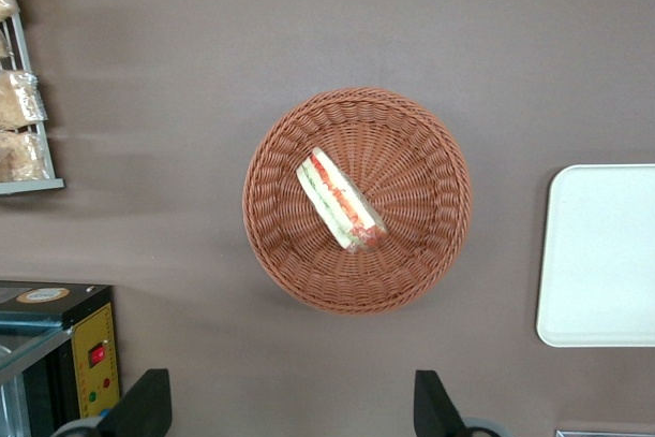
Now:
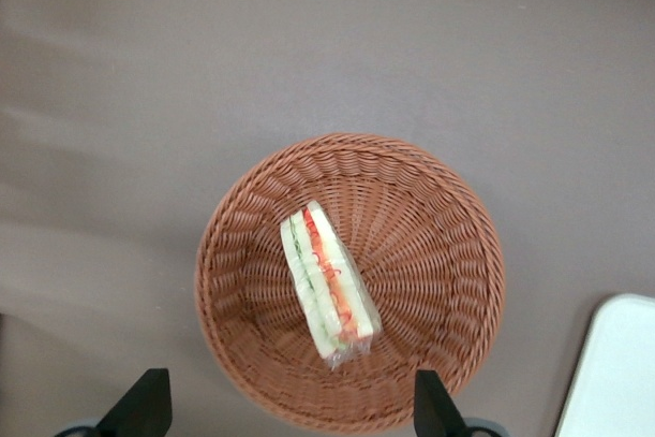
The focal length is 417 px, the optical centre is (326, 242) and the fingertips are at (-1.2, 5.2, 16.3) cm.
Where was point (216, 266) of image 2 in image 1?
[257, 211]
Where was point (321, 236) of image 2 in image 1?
[326, 170]
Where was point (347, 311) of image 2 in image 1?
[355, 214]
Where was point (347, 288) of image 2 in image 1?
[352, 199]
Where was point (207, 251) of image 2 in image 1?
[248, 201]
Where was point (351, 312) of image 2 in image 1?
[357, 214]
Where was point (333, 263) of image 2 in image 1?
[339, 186]
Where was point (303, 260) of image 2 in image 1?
[317, 190]
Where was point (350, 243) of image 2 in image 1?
[350, 172]
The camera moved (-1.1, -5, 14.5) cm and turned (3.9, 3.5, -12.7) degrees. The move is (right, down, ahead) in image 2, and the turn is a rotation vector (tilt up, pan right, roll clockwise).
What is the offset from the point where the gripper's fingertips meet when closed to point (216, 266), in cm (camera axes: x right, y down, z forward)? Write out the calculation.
In image 1: (257, 211)
Lens distortion: small
Corrected for the turn = (257, 211) rotated by (-3.9, -3.5, 12.7) degrees = (237, 222)
Shift in y = 222 − 266 = -44 px
Pixels from centre = 222 − 242 = -20 px
Depth = (focal length × move down − pixels from centre × move ahead) ÷ shift = (417 × (-5) − (-20) × 14.5) ÷ (-44) = (-2085 − (-290)) ÷ (-44) = -1795 ÷ (-44) = 40.8 cm
Right of the camera = (x − centre x) × depth ÷ focal length = (216 − 326) × 40.8 ÷ 417 = -10.8 cm
Down from the camera = (y − centre y) × depth ÷ focal length = (266 − 242) × 40.8 ÷ 417 = 2.3 cm
From the fingertips = (right, down, depth) − fingertips = (-10.8, 2.3, 40.8) − (-1.2, 5.2, 16.3) = (-9.6, -2.9, 24.5) cm
Between the fingers? no
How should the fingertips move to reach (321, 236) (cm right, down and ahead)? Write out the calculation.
In image 1: (326, 170)
Lens distortion: small
Corrected for the turn = (326, 170) rotated by (-3.9, -3.5, 12.7) degrees = (313, 198)
Shift in y = 198 − 236 = -38 px
Pixels from centre = 198 − 242 = -44 px
Depth = (focal length × move down − pixels from centre × move ahead) ÷ shift = (417 × (-5) − (-44) × 14.5) ÷ (-38) = (-2085 − (-638)) ÷ (-38) = -1447 ÷ (-38) = 38.1 cm
Right of the camera = (x − centre x) × depth ÷ focal length = (321 − 326) × 38.1 ÷ 417 = -0.5 cm
Down from the camera = (y − centre y) × depth ÷ focal length = (236 − 242) × 38.1 ÷ 417 = -0.5 cm
From the fingertips = (right, down, depth) − fingertips = (-0.5, -0.5, 38.1) − (-1.2, 5.2, 16.3) = (0.7, -5.7, 21.8) cm
Between the fingers? no
